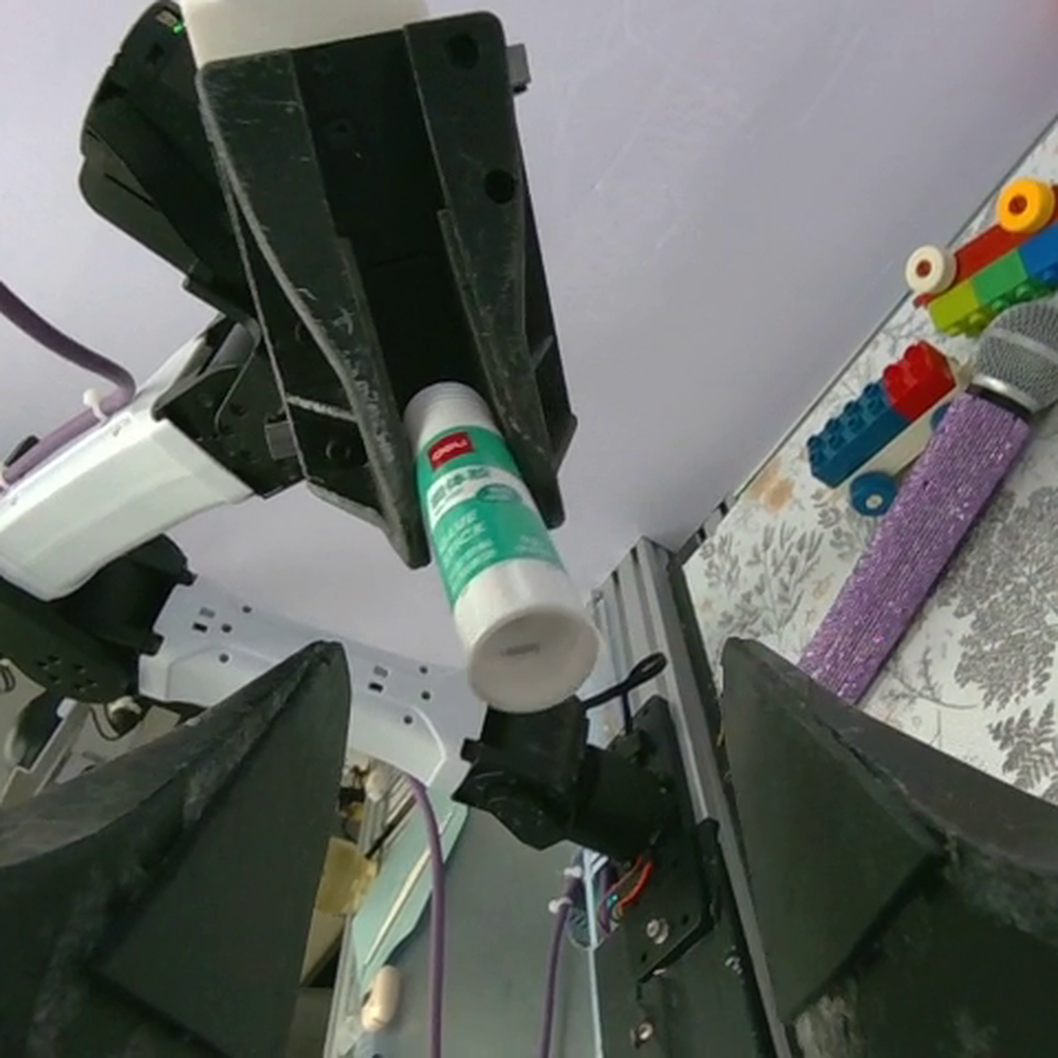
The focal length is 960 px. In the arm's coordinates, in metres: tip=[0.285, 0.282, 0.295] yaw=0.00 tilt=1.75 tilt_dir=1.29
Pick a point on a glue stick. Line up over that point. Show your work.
Glue stick: at (532, 640)
Going straight down, the gripper lands at: (533, 656)
Error right in the picture ≈ 0.009 m
Error up in the picture ≈ -0.010 m
Picture right, in the arm's axes = (cos(yaw), sin(yaw)) = (cos(0.00), sin(0.00)) = (1.000, 0.000)
Picture up, in the arm's axes = (-sin(yaw), cos(yaw)) = (0.000, 1.000)
Move = error right × picture right + error up × picture up = 0.009 × (1.000, 0.000) + (-0.010) × (0.000, 1.000) = (0.009, -0.010) m
Target = tip + move = (0.285, 0.282) + (0.009, -0.010) = (0.294, 0.272) m
Length of the move = √(0.009² + (-0.010)²) = 0.013 m
Lined up before the move (within 0.02 m)? 0.013 < 0.02, so yes
